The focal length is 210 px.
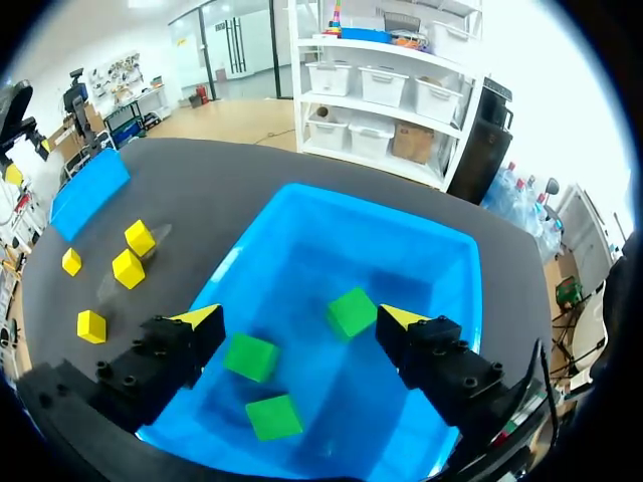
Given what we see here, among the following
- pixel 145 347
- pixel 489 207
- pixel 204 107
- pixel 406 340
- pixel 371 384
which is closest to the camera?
pixel 145 347

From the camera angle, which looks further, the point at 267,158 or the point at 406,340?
the point at 267,158

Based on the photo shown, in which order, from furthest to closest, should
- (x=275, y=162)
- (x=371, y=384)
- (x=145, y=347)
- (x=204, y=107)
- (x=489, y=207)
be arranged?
(x=204, y=107) → (x=489, y=207) → (x=275, y=162) → (x=371, y=384) → (x=145, y=347)

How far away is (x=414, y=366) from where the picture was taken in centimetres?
6.1

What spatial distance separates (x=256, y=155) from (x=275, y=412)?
0.360 m

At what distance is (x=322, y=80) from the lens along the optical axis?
42.96 inches

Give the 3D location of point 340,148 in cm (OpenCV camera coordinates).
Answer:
(21.9, -61.0, 140.0)

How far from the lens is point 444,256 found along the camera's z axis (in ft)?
0.495

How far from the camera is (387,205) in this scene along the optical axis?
257mm

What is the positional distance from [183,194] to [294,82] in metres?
1.269

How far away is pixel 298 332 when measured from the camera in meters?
0.164

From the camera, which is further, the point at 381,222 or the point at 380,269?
the point at 380,269

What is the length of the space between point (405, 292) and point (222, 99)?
13.986ft

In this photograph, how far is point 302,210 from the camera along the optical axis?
182 millimetres

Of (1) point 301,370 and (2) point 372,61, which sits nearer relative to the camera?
(1) point 301,370

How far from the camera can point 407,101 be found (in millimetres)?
1095

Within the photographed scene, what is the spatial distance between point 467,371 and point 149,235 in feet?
1.015

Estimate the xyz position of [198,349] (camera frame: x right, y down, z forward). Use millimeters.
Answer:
(-45, 47, 69)

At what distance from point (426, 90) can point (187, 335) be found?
1355mm

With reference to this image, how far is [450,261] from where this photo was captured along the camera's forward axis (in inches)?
5.84

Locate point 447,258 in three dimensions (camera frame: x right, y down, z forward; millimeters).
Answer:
(116, 20, 150)

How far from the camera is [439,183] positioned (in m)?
1.216

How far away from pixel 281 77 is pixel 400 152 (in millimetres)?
2422
